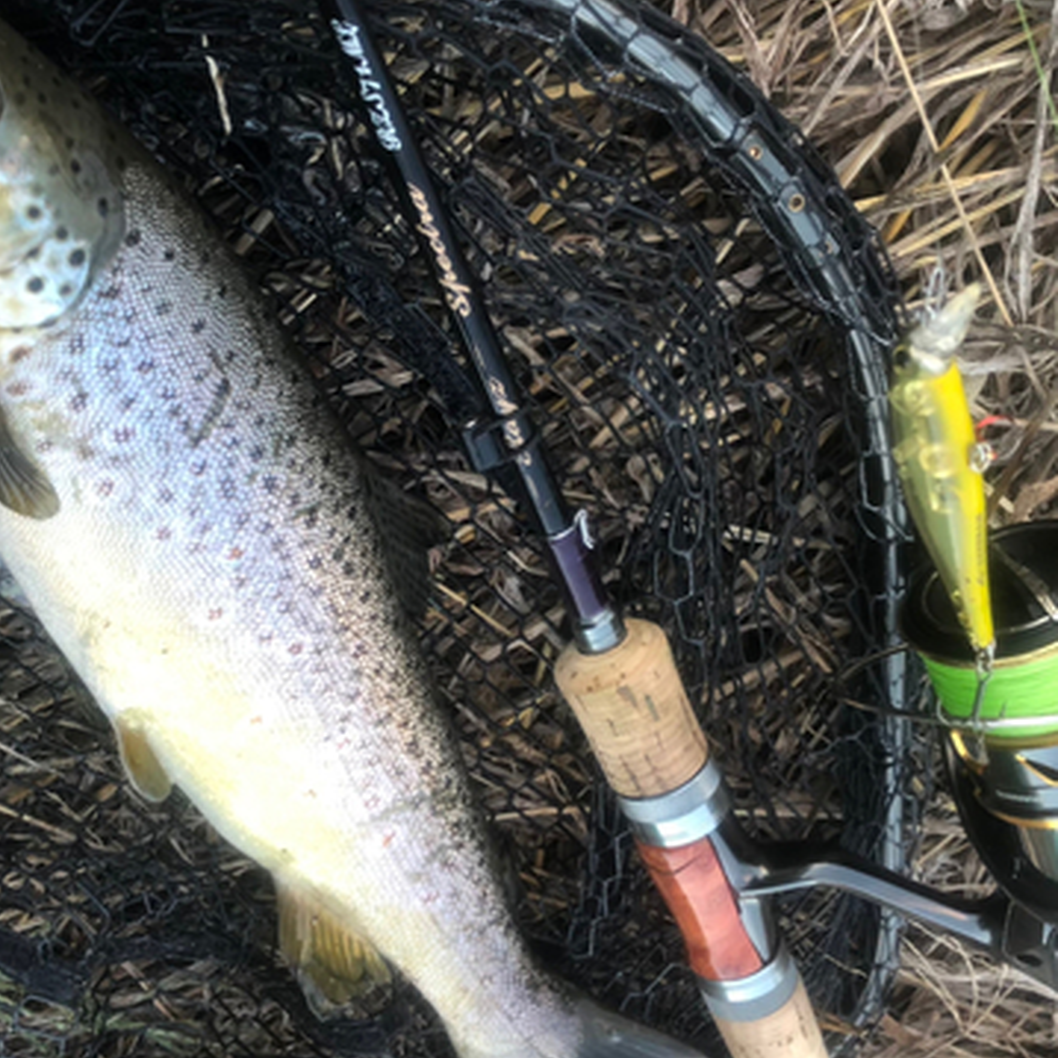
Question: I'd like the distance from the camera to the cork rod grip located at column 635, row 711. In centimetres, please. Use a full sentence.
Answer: In camera coordinates, the cork rod grip located at column 635, row 711 has a depth of 42.2 cm.

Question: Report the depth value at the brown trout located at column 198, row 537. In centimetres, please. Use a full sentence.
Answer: The brown trout located at column 198, row 537 has a depth from the camera of 43.4 cm.

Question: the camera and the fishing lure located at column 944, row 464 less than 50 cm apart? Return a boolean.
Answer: true

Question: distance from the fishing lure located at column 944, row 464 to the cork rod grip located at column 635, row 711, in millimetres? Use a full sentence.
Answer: The vector from the fishing lure located at column 944, row 464 to the cork rod grip located at column 635, row 711 has a length of 98 mm.

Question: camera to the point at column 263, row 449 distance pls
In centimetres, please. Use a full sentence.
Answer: The depth of the point at column 263, row 449 is 43.9 cm.

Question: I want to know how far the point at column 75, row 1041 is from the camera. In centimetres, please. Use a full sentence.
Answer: The distance from the camera to the point at column 75, row 1041 is 56.0 cm.

